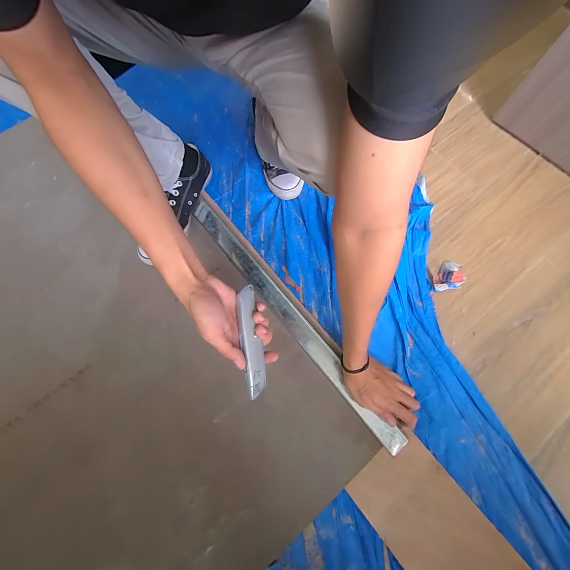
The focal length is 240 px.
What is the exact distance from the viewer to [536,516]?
1.209ft

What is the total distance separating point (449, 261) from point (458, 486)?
39.3cm

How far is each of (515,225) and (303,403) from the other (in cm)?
61.5

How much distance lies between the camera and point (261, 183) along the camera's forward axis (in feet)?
1.90

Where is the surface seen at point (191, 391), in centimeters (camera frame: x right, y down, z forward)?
(-16.6, 19.0, 43.3)

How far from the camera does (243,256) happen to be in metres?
0.51

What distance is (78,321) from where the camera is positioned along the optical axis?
0.47 m

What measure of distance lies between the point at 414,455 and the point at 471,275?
1.202 ft

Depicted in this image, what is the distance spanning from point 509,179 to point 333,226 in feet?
1.99

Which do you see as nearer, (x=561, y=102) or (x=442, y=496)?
(x=442, y=496)

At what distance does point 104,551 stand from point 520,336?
0.79 metres

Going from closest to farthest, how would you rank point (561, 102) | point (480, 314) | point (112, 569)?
1. point (112, 569)
2. point (480, 314)
3. point (561, 102)

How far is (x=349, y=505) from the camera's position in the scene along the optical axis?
37.8 cm

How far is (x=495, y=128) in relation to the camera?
25.33 inches

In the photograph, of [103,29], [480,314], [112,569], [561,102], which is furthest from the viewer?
[561,102]

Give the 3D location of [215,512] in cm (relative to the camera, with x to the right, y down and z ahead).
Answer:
(-10.7, 35.0, 37.4)

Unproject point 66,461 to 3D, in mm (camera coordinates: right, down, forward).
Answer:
(-354, 287, 394)

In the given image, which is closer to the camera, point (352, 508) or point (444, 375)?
point (352, 508)

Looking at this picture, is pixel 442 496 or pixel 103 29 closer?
pixel 103 29

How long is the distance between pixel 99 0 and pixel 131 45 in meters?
0.07

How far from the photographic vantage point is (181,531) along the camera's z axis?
37.1 cm

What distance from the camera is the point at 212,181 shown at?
0.58 m

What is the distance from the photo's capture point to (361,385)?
0.38 m
